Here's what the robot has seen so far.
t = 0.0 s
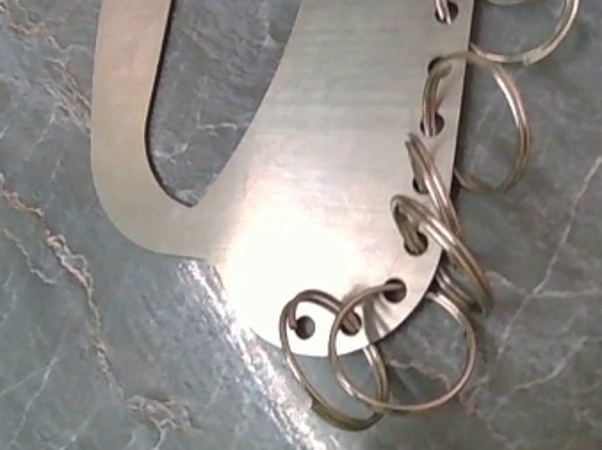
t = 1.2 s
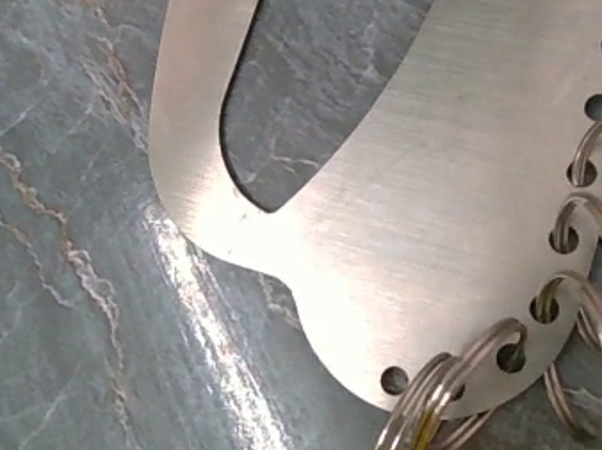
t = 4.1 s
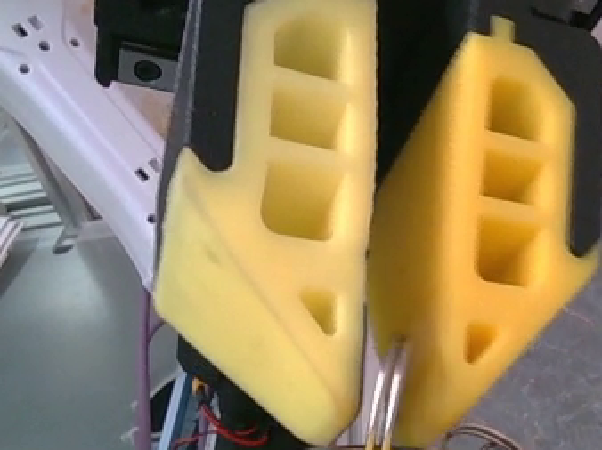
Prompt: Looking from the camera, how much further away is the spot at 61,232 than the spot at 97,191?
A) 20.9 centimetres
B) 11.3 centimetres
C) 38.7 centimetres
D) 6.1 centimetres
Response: C

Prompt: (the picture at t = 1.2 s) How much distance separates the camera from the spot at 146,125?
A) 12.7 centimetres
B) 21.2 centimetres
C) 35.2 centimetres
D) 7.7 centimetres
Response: A

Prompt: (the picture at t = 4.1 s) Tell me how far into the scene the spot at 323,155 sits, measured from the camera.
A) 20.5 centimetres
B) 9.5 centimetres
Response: B

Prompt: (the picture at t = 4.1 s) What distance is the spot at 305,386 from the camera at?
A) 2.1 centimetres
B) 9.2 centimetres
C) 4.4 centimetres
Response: B

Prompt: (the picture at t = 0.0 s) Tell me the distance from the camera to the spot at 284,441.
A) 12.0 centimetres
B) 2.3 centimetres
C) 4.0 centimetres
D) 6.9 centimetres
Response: A

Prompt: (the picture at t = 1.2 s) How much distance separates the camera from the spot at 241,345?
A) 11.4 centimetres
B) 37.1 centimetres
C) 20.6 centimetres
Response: A

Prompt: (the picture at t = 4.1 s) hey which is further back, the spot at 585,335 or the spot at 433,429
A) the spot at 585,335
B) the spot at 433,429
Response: A

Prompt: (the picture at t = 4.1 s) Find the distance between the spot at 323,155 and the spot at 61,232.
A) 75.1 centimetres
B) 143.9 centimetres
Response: A

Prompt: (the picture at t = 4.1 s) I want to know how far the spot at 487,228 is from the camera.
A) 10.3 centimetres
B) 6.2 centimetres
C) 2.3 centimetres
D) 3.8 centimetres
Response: A

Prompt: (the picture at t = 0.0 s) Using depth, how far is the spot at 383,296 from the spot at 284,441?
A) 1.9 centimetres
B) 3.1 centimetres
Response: B

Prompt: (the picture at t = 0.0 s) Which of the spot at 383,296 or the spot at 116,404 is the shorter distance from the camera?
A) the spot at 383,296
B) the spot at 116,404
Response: A

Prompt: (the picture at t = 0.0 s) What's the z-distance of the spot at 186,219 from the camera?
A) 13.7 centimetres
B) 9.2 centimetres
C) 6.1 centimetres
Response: A

